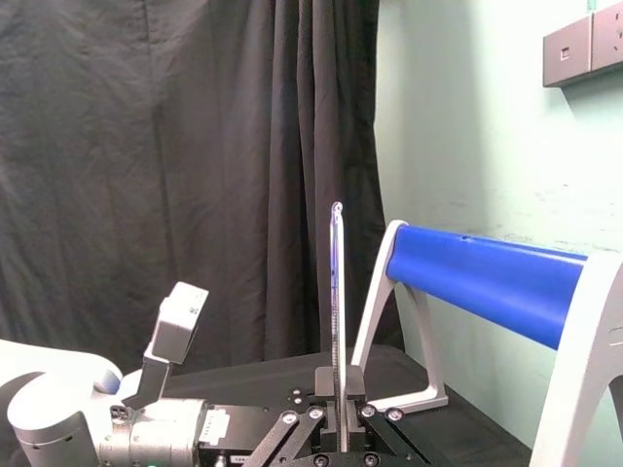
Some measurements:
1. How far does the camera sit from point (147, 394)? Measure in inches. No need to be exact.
Approximately 11 in
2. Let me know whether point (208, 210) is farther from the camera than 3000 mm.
No
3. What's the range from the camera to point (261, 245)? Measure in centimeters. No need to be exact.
Approximately 111 cm
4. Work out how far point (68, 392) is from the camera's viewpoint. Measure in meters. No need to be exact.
Approximately 0.31 m
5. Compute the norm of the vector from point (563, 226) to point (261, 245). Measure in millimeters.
Approximately 736 mm
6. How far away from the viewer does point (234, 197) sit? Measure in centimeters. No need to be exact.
Approximately 114 cm
